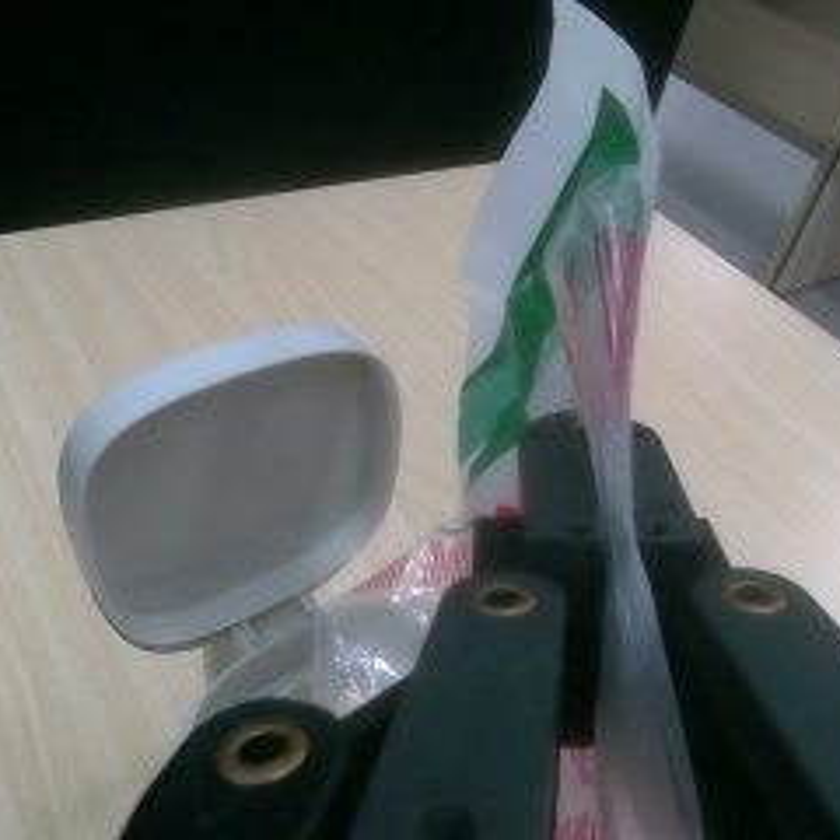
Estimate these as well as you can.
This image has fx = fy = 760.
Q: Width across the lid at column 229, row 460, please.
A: ~2.9 inches
